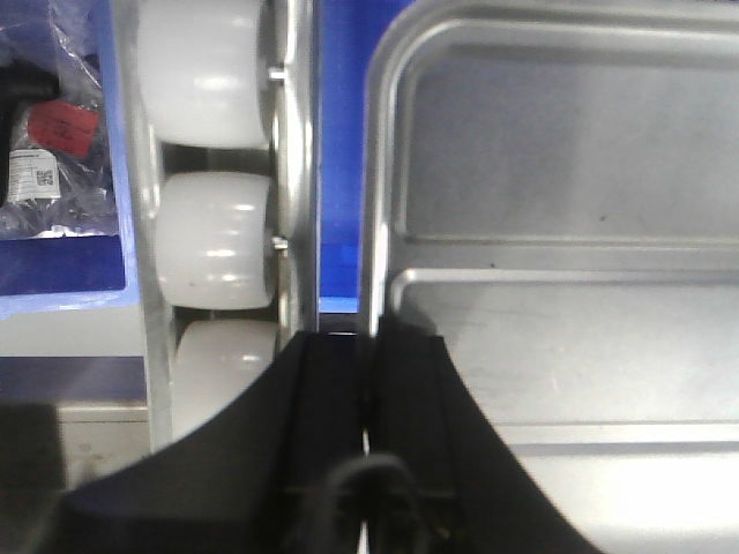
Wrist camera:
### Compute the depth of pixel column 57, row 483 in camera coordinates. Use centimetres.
18.0 cm

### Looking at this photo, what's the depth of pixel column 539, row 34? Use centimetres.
10.7 cm

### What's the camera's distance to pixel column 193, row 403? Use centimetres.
13.7 cm

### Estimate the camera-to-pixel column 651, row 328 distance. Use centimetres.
13.1 cm

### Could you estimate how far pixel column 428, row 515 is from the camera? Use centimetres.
6.6 cm

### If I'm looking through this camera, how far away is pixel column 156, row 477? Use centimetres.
6.3 cm

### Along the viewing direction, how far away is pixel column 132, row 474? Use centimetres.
6.3 cm

